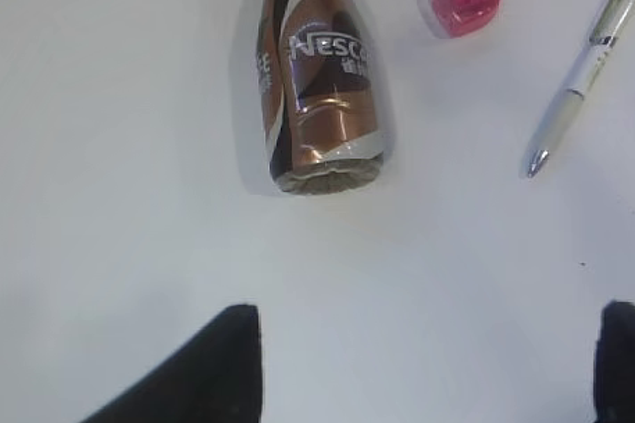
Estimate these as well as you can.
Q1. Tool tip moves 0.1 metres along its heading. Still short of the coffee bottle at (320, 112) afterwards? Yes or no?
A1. yes

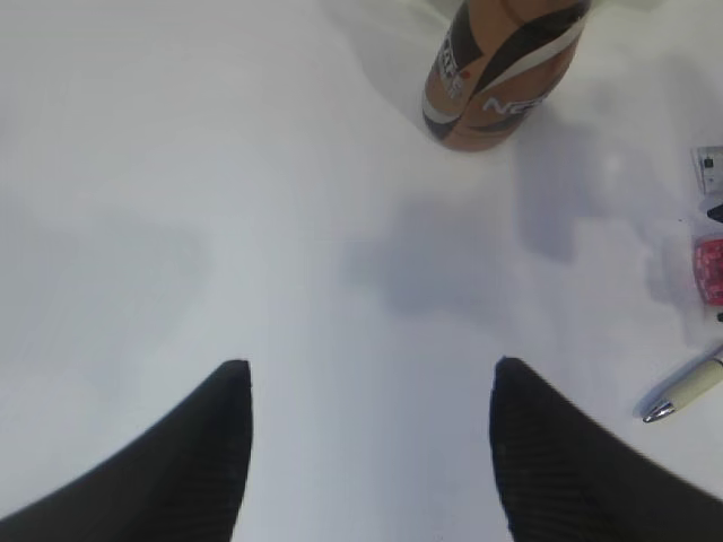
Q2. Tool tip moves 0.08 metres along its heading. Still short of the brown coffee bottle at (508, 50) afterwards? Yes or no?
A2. yes

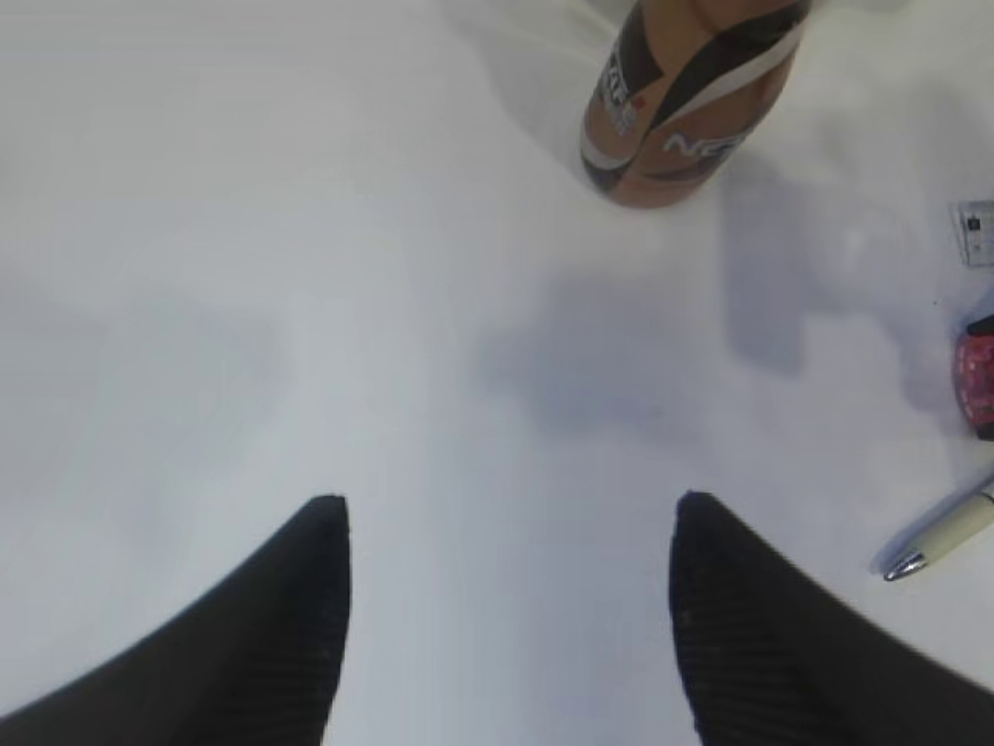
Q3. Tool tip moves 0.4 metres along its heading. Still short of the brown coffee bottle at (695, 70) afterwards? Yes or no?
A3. no

